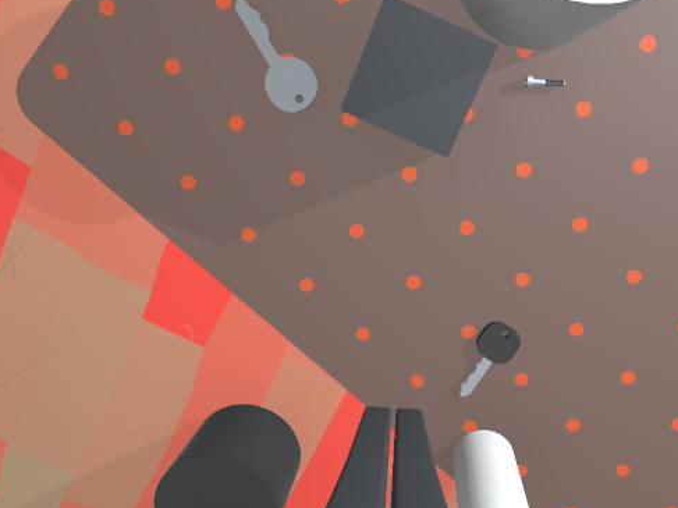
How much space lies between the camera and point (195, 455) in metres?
0.235

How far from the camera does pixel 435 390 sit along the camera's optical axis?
0.818 feet

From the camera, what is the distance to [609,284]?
0.715 feet

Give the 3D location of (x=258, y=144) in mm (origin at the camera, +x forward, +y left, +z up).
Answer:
(232, 37, 54)

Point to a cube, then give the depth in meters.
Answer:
(418, 75), 0.168 meters

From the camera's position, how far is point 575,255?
0.713ft

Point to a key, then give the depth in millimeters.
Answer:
[492, 352], 235 millimeters

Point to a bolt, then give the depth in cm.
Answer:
(542, 82), 19.6 cm

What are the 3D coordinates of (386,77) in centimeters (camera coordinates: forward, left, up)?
(17.0, -1.9, 6.6)

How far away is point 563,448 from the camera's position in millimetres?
245

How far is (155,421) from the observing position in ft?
0.930

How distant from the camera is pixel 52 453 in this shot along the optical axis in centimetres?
30.1

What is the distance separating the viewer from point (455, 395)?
248mm

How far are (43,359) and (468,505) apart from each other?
0.768ft

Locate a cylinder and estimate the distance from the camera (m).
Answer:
(492, 500), 0.205 m
